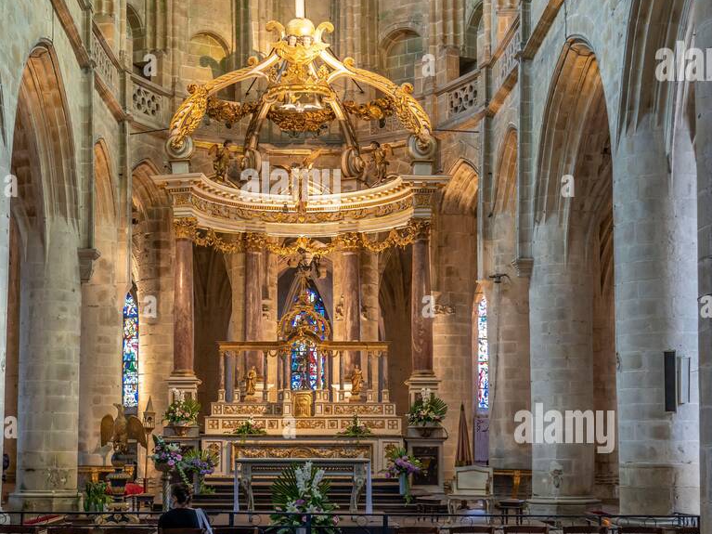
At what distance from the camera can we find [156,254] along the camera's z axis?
35.5 metres

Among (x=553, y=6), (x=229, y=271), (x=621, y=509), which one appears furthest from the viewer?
(x=229, y=271)

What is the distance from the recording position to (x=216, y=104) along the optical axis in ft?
104

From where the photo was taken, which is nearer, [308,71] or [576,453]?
[576,453]

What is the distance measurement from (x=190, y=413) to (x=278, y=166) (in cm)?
802

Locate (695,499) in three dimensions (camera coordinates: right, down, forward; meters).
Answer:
(4.46, 3.05, 19.18)

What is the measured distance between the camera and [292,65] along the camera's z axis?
30.9 metres

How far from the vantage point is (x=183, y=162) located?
32.2 m

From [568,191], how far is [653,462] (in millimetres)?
6922

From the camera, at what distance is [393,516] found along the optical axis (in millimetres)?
21729

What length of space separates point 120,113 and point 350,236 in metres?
6.59

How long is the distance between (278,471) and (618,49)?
39.3 feet

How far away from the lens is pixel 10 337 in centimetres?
3254

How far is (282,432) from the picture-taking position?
30685 millimetres

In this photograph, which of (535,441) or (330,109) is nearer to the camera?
(535,441)

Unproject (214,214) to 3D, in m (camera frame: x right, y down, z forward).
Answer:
(-3.34, -1.23, 33.86)

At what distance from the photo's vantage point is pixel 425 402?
3166 centimetres

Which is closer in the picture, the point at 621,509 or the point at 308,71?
the point at 621,509

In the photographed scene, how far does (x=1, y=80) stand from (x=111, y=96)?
34.2ft

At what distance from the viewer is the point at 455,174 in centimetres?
3353

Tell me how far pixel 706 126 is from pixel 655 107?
6829 millimetres

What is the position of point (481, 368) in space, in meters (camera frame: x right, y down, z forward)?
(3.08, 2.49, 35.63)

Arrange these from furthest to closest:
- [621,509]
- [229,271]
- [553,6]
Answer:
[229,271]
[553,6]
[621,509]
